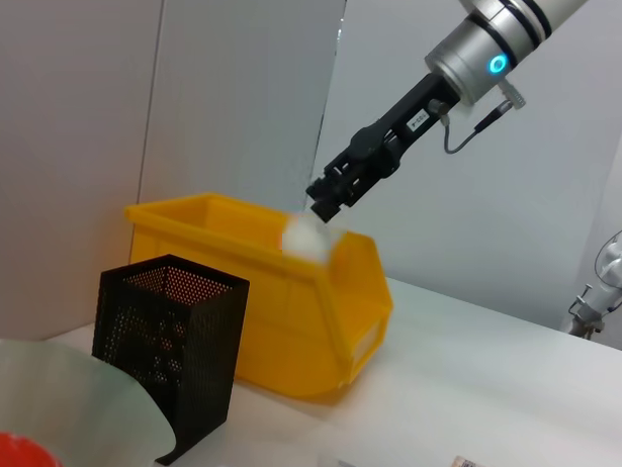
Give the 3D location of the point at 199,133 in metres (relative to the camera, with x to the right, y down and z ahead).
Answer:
(-0.116, -0.104, 0.643)

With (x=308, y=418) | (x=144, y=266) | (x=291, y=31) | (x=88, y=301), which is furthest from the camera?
(x=291, y=31)

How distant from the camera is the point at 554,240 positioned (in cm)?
85.4

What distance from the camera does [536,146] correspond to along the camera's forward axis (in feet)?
2.750

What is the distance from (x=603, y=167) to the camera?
817 millimetres

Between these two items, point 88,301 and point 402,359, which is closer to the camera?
point 88,301

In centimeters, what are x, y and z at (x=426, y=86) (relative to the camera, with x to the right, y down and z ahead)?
(8.7, -11.1, 46.6)

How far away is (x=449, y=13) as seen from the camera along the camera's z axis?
841 millimetres

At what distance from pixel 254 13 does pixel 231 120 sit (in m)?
0.118

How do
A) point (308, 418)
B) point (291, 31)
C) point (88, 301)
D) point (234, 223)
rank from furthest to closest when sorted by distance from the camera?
point (291, 31)
point (234, 223)
point (88, 301)
point (308, 418)

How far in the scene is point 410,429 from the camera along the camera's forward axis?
50.0 cm

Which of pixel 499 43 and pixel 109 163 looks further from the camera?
pixel 109 163

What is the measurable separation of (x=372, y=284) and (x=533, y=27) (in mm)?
263

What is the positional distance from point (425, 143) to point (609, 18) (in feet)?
0.895

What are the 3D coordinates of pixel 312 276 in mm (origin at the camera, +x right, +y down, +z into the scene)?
(1, 33, 467)

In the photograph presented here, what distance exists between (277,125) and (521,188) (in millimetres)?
346

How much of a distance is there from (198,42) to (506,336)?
19.41 inches

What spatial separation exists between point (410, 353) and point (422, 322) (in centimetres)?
10.4

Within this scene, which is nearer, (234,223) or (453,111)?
(234,223)

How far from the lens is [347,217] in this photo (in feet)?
3.092

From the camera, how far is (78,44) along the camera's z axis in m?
0.468

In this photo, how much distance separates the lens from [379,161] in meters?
0.478

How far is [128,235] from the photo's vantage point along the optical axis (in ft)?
1.917
